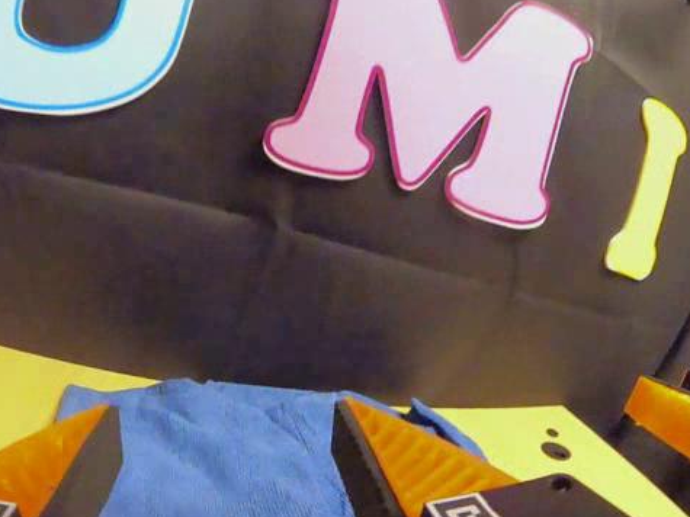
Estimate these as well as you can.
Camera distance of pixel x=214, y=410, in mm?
453 millimetres
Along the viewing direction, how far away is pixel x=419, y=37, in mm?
396 millimetres
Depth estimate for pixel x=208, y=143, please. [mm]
398 millimetres
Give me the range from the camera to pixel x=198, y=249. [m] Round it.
0.46 metres
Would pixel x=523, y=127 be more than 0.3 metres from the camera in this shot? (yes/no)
yes
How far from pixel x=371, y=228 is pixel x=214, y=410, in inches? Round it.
11 inches
